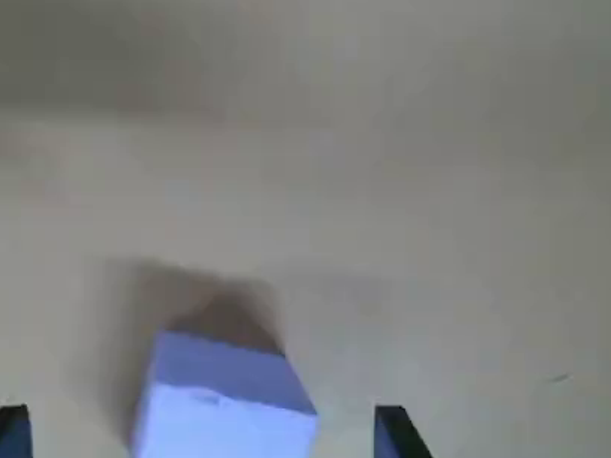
Operator: Would the gripper still be short of the purple block @ (225, 428) after advancing 8 centimetres in the direction it points?
Robot: no
Operator: So if I just push forward from here, do I pass within 4 centimetres of the purple block @ (225, 428)?
Robot: yes
